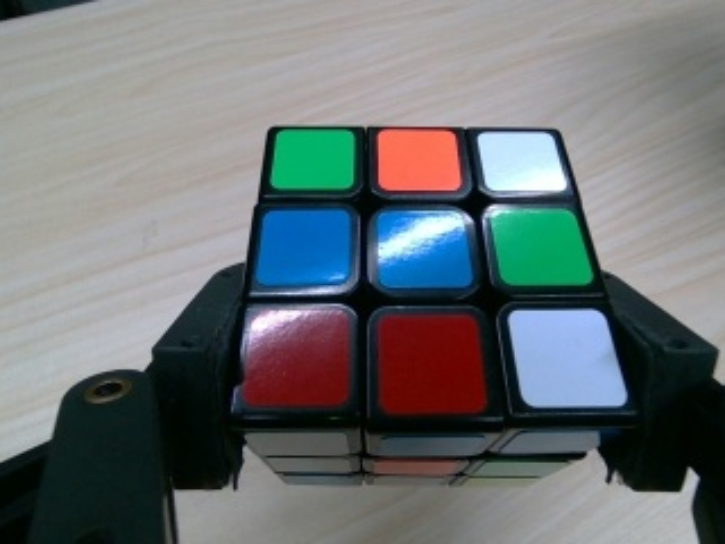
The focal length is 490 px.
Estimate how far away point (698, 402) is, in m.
0.07
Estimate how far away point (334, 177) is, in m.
0.09
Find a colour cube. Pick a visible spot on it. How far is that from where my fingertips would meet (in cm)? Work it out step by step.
Where the fingertips would meet: pixel (411, 304), depth ~ 11.4 cm
Colour cube: pixel (431, 372), depth ~ 6.8 cm
Forward = object depth - fingertip depth = 6.8 - 11.4 = -4.6 cm
Right of the fingertips ~ -0.1 cm
Down from the fingertips ~ 0.6 cm
Total distance = sqrt(forward**2 + right**2 + down**2) = sqrt((-4.6)**2 + (-0.1)**2 + 0.6**2) = 4.6 cm
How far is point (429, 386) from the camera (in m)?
0.07
